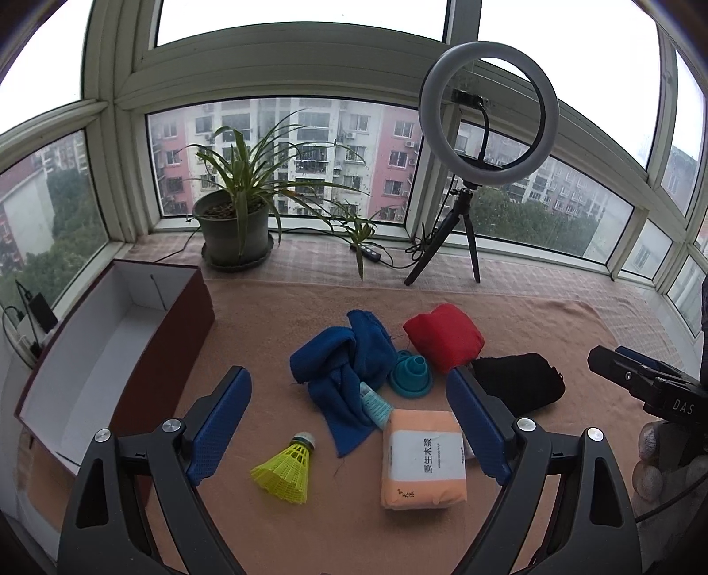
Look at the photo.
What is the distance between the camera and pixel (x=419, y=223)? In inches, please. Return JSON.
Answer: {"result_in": 23}
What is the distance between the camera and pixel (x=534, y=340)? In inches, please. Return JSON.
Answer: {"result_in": 17}
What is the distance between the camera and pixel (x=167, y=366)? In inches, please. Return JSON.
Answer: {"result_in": 10}
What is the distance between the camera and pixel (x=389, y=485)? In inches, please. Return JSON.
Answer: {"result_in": 8}
